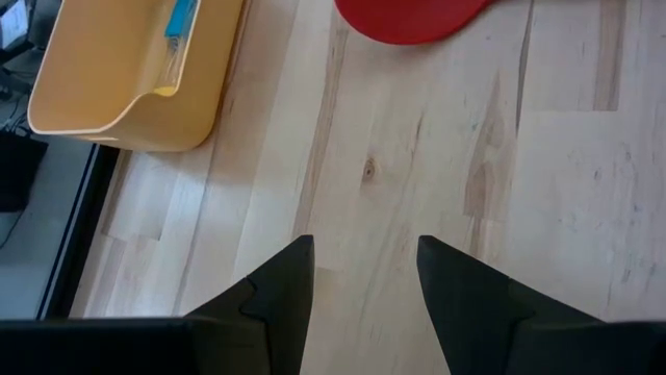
i need the depth for the red spoon
A: 5.6 inches
B: 8.4 inches
B
Is the gripper more to the left than the red spoon is?
A: No
B: Yes
B
wrist camera vertical offset from the gripper axis to the red spoon
A: down by 3.3 inches
B: up by 3.3 inches
B
